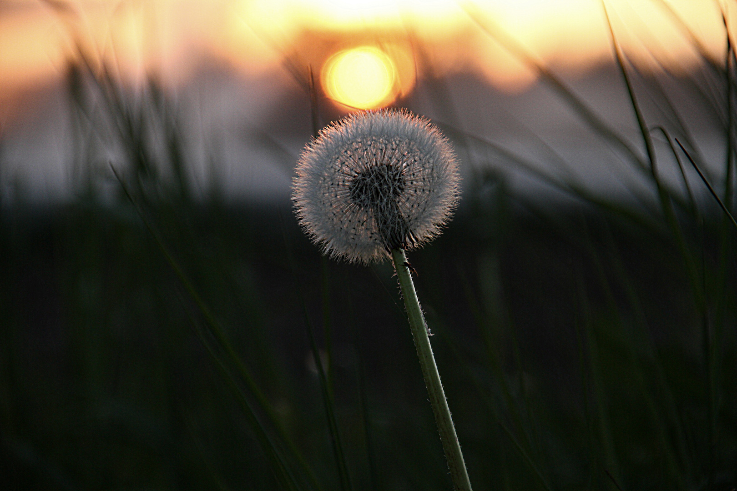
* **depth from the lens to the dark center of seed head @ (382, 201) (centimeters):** 16
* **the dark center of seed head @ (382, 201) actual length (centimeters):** 2
